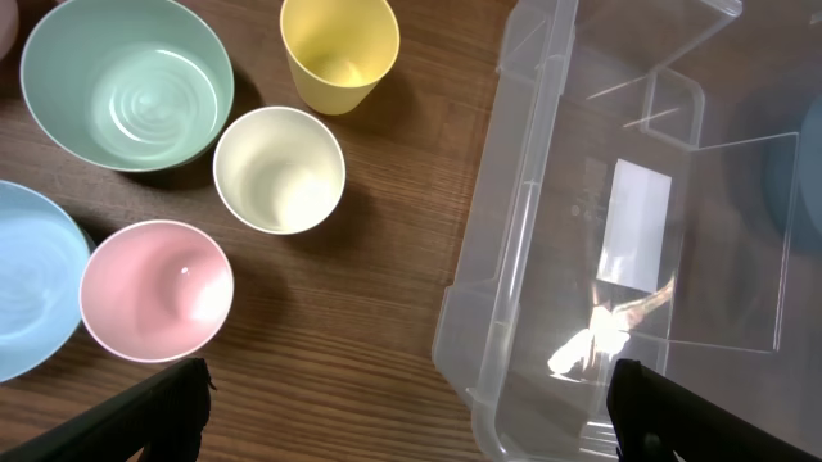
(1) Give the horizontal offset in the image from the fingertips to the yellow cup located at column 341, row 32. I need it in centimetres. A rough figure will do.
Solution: left by 6
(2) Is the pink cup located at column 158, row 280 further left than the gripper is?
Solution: Yes
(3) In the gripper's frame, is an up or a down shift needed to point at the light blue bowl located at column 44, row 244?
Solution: down
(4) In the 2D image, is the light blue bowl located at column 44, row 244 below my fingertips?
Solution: No
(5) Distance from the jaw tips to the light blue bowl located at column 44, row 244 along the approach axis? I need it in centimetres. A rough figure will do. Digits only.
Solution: 18
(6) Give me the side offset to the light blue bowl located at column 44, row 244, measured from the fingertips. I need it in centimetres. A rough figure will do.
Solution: left by 25
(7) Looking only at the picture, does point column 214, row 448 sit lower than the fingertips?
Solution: Yes
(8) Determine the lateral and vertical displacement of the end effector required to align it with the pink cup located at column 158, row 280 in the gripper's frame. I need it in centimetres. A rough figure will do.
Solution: left by 18 / down by 9
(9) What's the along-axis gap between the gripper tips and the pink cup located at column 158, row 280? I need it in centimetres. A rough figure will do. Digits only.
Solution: 18
